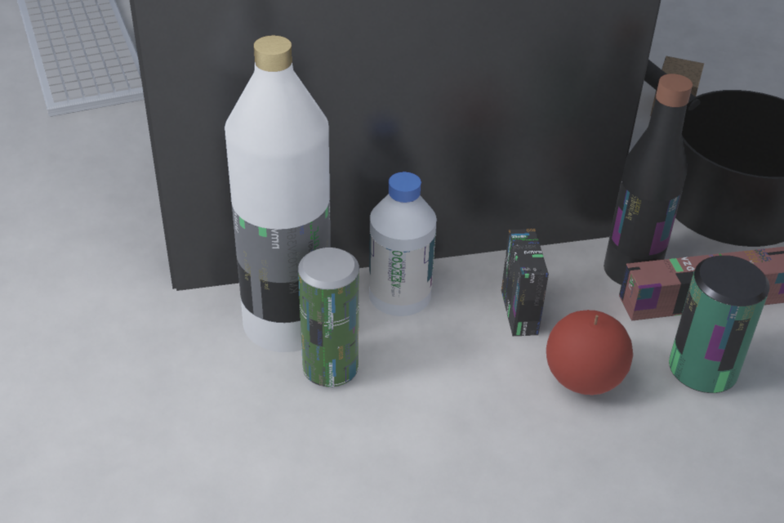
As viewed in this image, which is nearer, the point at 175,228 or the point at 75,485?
the point at 75,485

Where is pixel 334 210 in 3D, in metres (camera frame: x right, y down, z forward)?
(-0.058, -0.051, 1.068)

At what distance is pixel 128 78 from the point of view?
136.1 cm

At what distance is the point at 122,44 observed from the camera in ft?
4.667

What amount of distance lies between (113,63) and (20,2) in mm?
230

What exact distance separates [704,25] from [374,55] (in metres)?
0.757

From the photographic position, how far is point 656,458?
94.8 cm

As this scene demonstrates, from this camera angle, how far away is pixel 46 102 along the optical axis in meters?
1.321

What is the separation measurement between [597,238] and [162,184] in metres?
0.475

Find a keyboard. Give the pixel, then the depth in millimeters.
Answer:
(82, 54), 1401 millimeters

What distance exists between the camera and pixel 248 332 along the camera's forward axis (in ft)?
3.414

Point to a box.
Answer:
[524, 282]

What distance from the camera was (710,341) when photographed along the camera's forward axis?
961 mm

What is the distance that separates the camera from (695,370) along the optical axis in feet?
3.251

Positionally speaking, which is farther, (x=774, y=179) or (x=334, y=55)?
(x=774, y=179)

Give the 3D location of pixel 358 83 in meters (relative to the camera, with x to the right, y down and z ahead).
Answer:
(-0.031, -0.162, 0.976)

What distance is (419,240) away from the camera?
1014 mm

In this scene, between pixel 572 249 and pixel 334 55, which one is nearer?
pixel 334 55

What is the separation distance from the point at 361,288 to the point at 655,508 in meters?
0.370
